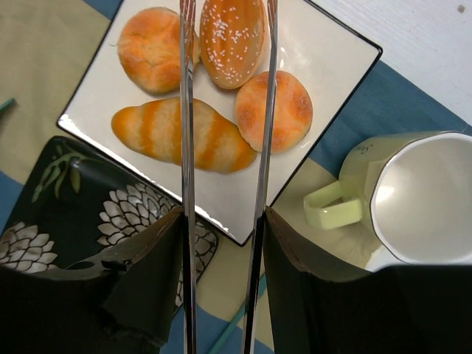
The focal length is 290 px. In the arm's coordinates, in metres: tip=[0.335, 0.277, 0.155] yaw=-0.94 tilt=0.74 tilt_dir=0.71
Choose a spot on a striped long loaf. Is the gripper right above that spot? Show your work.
Striped long loaf: at (165, 131)
Going straight down, the gripper lands at: (239, 178)
Gap right in the image ≈ -0.060 m
Gap up in the image ≈ 0.044 m
Image right, in the arm's axes = (cos(yaw), sin(yaw)) = (cos(-0.94), sin(-0.94)) = (0.590, -0.808)
Image up, in the arm's axes = (-sin(yaw), cos(yaw)) = (0.808, 0.590)
Move = gap right × image right + gap up × image up = -0.060 × (0.590, -0.808) + 0.044 × (0.808, 0.590) = (0.000, 0.074) m
Goal = tip + move = (0.335, 0.277) + (0.000, 0.074) = (0.335, 0.351) m
Distance to move = √(0.000² + 0.074²) = 0.074 m
Lined up (within 0.02 m)? 0.074 ≥ 0.02, so no
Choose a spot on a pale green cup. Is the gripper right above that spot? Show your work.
Pale green cup: at (420, 199)
Going straight down, the gripper lands at: (239, 178)
Gap right in the image ≈ 0.155 m
Gap up in the image ≈ -0.012 m
Image right, in the arm's axes = (cos(yaw), sin(yaw)) = (cos(-0.94), sin(-0.94)) = (0.590, -0.808)
Image up, in the arm's axes = (-sin(yaw), cos(yaw)) = (0.808, 0.590)
Move = gap right × image right + gap up × image up = 0.155 × (0.590, -0.808) + (-0.012) × (0.808, 0.590) = (0.082, -0.132) m
Goal = tip + move = (0.335, 0.277) + (0.082, -0.132) = (0.417, 0.145) m
Distance to move = √(0.082² + (-0.132)²) = 0.155 m
Lined up (within 0.02 m)? 0.155 ≥ 0.02, so no
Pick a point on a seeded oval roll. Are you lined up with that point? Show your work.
Seeded oval roll: at (230, 37)
Going straight down, the gripper lands at: (239, 178)
Gap right in the image ≈ -0.005 m
Gap up in the image ≈ 0.112 m
Image right, in the arm's axes = (cos(yaw), sin(yaw)) = (cos(-0.94), sin(-0.94)) = (0.590, -0.808)
Image up, in the arm's axes = (-sin(yaw), cos(yaw)) = (0.808, 0.590)
Move = gap right × image right + gap up × image up = -0.005 × (0.590, -0.808) + 0.112 × (0.808, 0.590) = (0.088, 0.070) m
Goal = tip + move = (0.335, 0.277) + (0.088, 0.070) = (0.423, 0.347) m
Distance to move = √(0.088² + 0.070²) = 0.112 m
Lined up (within 0.02 m)? 0.112 ≥ 0.02, so no
